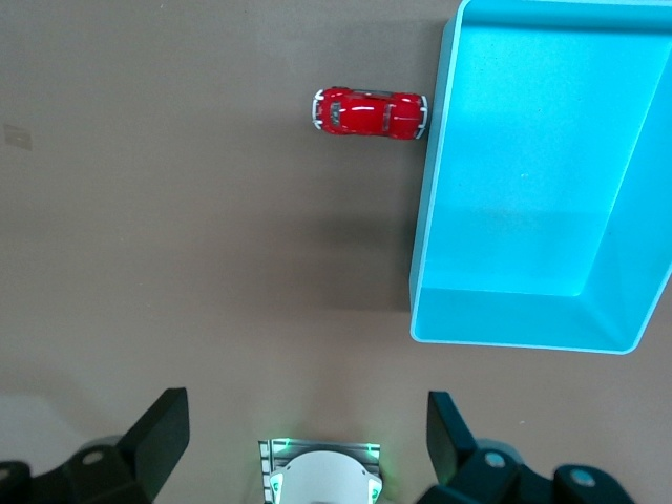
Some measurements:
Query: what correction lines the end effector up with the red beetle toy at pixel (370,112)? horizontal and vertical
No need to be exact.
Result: right: 2 inches; up: 7 inches
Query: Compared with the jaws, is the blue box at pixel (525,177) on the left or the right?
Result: right
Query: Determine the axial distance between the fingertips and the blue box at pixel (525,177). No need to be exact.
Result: 12 inches
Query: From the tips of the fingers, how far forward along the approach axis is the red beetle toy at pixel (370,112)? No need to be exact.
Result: 10 inches
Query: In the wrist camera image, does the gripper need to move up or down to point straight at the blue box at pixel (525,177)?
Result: up
